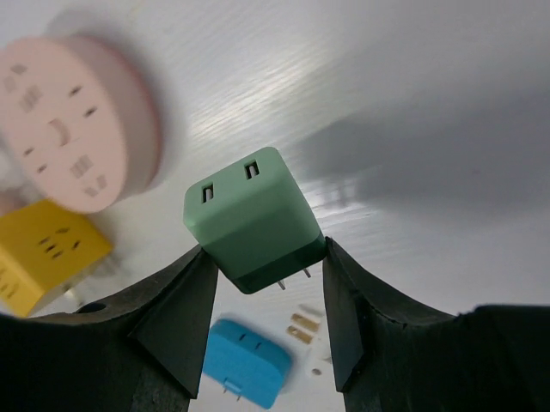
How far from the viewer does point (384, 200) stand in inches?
6.47

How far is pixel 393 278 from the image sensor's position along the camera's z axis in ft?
0.59

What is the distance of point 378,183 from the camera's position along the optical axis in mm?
162

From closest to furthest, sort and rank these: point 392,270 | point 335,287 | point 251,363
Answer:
point 335,287 < point 392,270 < point 251,363

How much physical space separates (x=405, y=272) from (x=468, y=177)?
2.32 inches

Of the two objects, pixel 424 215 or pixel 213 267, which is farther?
pixel 424 215

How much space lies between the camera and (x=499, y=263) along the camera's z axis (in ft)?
0.52

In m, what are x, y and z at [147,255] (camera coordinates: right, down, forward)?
(-0.098, 0.037, 0.246)

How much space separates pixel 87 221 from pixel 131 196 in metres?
0.05

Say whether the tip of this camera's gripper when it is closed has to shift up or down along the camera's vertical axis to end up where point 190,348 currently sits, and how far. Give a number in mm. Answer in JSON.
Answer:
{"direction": "down", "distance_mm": 25}

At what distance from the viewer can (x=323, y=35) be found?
0.14 m

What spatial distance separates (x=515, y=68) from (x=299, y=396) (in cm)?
24.5

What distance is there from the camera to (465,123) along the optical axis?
138 mm

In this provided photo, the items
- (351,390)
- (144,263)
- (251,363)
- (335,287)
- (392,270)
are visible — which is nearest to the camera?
(351,390)

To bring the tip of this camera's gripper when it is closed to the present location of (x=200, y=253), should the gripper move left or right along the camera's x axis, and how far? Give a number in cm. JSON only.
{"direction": "left", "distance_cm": 2.4}

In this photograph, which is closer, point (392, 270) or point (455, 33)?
point (455, 33)

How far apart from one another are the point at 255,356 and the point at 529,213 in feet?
0.58

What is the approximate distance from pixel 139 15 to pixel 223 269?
137mm

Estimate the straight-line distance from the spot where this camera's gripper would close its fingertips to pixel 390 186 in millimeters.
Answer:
64

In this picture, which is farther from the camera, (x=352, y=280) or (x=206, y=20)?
(x=206, y=20)

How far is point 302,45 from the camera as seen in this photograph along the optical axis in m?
0.15

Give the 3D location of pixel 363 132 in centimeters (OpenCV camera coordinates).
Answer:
(3.7, -3.3, 15.5)

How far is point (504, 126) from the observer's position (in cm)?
13.4

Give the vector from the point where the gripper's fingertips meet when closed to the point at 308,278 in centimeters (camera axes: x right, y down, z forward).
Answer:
(2.1, 2.6, 5.1)

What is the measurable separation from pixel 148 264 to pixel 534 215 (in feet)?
0.78

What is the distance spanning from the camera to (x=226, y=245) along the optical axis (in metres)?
0.12

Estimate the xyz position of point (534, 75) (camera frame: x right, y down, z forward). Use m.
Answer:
(0.094, -0.048, 0.124)
